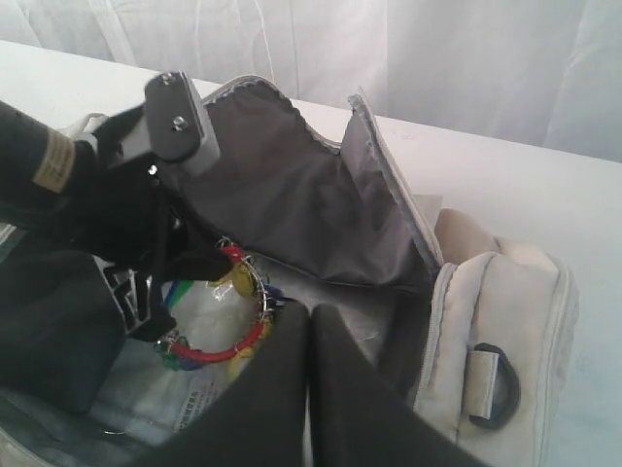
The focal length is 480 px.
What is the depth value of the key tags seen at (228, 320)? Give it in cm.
43.3 cm

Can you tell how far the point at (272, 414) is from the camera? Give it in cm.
7.0 cm

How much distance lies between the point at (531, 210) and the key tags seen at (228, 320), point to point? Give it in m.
0.377 m

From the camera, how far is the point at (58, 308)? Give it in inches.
14.2 in

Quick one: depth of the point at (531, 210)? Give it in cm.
57.3 cm

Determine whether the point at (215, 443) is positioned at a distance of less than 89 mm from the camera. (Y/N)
Y

